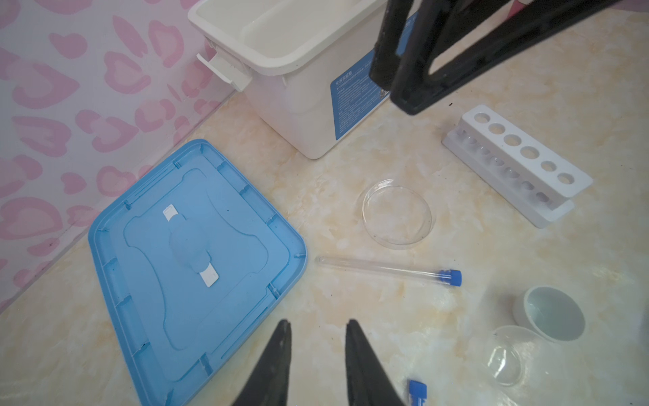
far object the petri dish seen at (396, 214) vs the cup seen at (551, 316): the petri dish
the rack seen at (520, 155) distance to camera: 10.1 in
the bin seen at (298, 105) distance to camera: 10.5 in
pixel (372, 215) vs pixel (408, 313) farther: pixel (372, 215)
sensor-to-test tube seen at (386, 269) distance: 10.9 in
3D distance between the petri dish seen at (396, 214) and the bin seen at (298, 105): 7.2 in
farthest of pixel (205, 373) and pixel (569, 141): pixel (569, 141)
